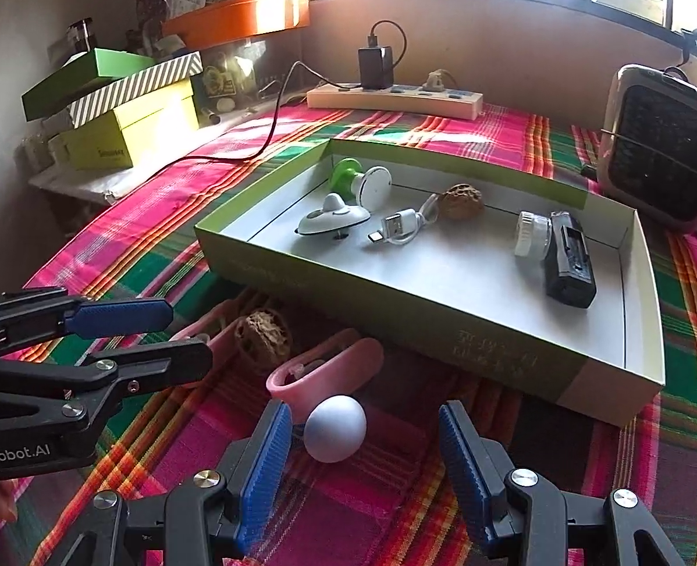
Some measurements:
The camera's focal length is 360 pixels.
**Question:** The point at x=473, y=329 — depth? Measure in inches.
**Answer:** 5.0

**Question:** Judging from the image, how far is the point at x=411, y=544 from the point at x=309, y=437? Measure in inches.
**Answer:** 2.1

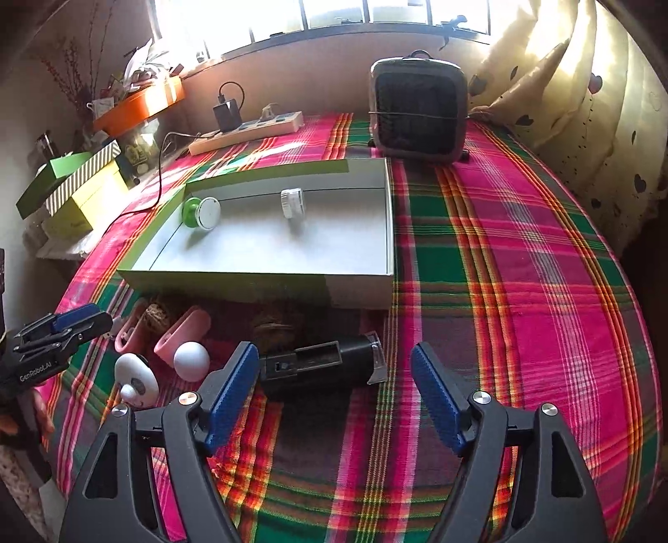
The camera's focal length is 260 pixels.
**Question:** The point at x=283, y=245 — depth? Measure in inches.
**Answer:** 8.5

**Question:** Judging from the image, how far is the point at x=432, y=254 from the point at x=377, y=329? Measure in inches.
**Answer:** 3.1

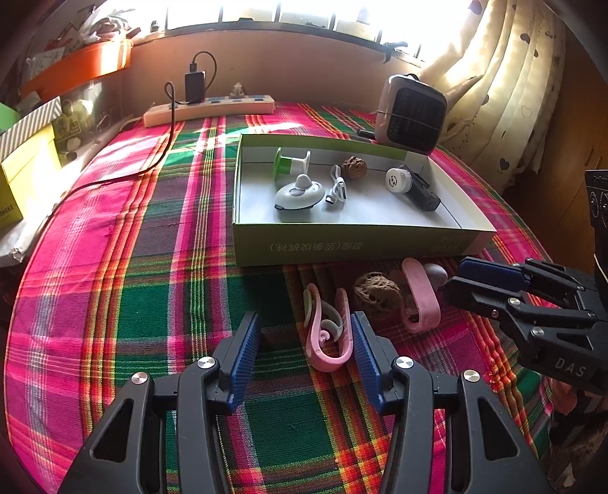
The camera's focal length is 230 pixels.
**Question:** The point at x=174, y=84 — depth? Measure in inches.
**Answer:** 15.3

**Question:** Judging from the image, how far is the point at x=274, y=284 from the point at x=313, y=212? Measure in inches.
**Answer:** 3.0

